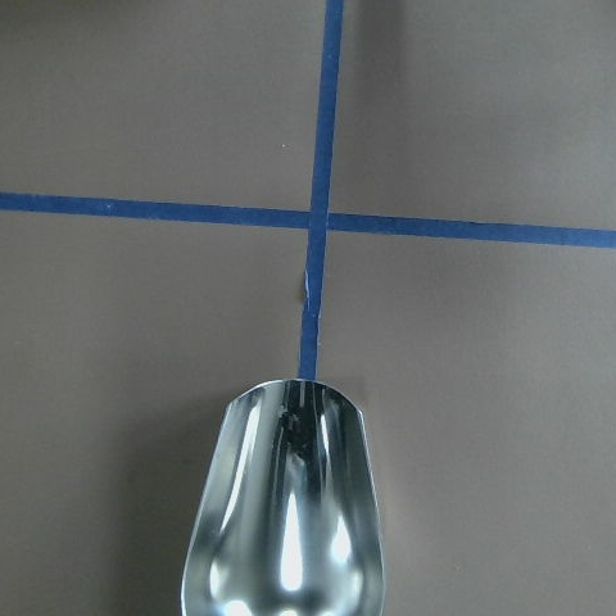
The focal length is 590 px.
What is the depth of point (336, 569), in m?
0.304
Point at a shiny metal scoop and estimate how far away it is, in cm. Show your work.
Position in the image: (284, 544)
Edge pixels: (202, 497), (374, 497)
Size in the image = 374 - 202 = 172 px
Physical size ≈ 8.8 cm
Distance = focal length · physical size / size in the image = 590 · 8.8 / 172 = 30.2 cm
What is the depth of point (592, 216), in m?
0.334
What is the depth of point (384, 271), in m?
0.333
